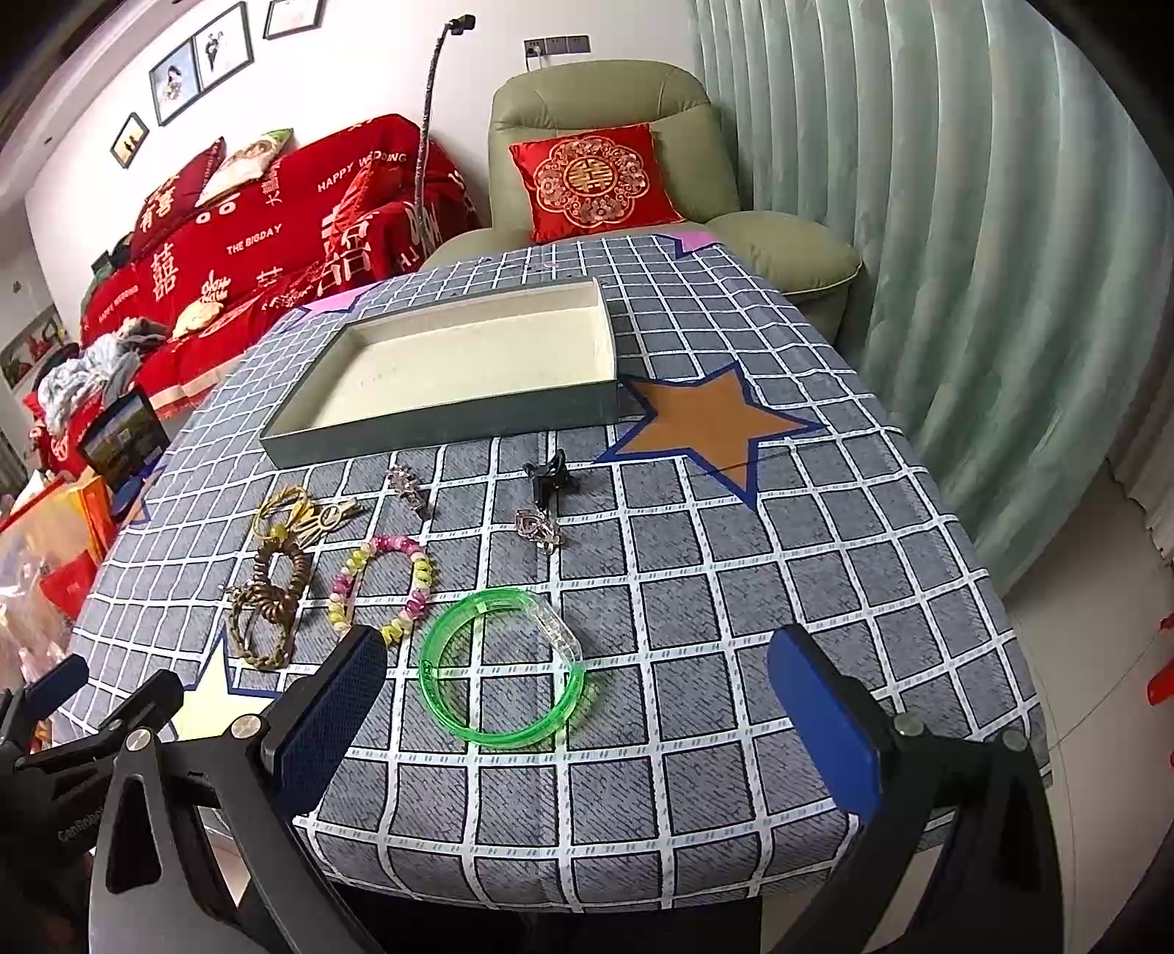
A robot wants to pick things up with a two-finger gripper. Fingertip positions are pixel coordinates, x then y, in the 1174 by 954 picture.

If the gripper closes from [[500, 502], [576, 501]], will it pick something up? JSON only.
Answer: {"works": true}

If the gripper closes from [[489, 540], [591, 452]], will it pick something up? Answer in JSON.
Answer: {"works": true}

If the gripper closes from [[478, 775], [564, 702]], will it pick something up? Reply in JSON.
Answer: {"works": false, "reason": "slips"}

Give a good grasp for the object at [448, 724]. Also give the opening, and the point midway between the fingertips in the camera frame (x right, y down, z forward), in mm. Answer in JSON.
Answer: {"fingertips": [[453, 751], [525, 586]], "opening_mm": 90, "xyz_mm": [-39, 75, 198]}

